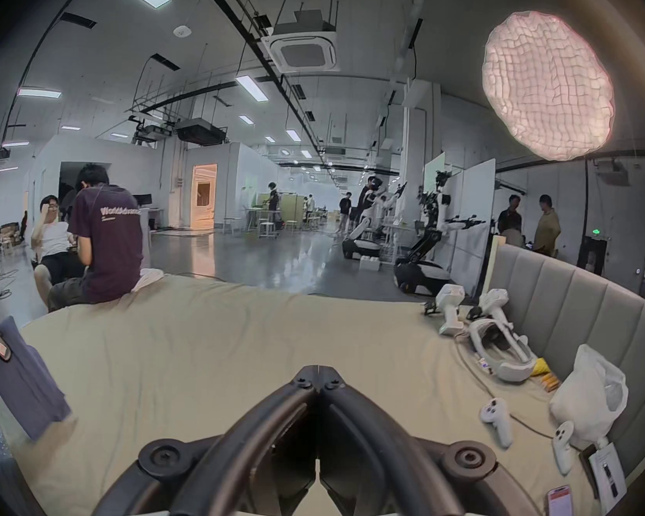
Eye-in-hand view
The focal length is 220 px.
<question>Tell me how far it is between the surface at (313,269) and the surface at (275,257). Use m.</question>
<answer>My estimate is 0.92 m.</answer>
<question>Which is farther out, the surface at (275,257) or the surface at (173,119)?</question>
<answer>It's the surface at (173,119).</answer>
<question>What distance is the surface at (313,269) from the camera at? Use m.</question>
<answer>It's roughly 3.36 m from the lens.</answer>
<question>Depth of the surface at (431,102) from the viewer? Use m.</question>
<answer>Looks like 4.72 m.</answer>
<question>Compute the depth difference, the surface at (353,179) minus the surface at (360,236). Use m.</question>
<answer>It's 2.71 m deeper.</answer>
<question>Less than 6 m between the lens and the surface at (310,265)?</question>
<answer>yep</answer>
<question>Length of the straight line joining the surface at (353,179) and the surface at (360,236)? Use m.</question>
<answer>Straight line: 3.48 m.</answer>
